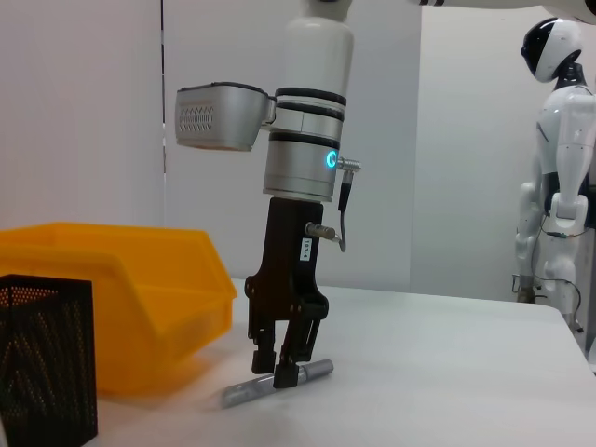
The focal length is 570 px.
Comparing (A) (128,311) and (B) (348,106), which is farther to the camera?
(B) (348,106)

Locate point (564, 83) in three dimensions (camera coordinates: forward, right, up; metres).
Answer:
(1.867, 0.888, 0.465)

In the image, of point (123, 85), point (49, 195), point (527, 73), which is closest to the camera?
point (49, 195)

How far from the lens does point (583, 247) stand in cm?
181.4

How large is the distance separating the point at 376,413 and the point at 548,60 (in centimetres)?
179.8

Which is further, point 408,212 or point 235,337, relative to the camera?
point 408,212

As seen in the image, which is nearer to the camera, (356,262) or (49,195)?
(49,195)

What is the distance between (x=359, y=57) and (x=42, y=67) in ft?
1.389

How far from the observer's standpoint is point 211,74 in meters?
0.883

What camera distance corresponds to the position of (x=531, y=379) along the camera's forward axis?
50.8 cm

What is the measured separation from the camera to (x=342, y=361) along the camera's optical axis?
0.544 m

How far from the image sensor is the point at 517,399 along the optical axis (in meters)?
0.465

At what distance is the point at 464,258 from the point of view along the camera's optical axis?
247.9 centimetres

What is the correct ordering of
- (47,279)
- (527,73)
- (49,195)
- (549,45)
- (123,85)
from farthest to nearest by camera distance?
1. (527,73)
2. (549,45)
3. (123,85)
4. (49,195)
5. (47,279)

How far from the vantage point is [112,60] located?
0.787 m

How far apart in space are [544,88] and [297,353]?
2288 mm

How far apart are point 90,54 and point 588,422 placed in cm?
68.5

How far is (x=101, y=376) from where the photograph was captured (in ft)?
1.505

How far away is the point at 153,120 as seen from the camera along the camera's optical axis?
2.918 feet

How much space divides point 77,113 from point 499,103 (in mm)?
2024

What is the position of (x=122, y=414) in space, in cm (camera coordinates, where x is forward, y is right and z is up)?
(43.1, -12.7, -14.3)

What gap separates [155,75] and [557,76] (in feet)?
4.977

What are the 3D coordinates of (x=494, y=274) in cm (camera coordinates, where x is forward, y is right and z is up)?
(245.8, 87.0, -20.9)
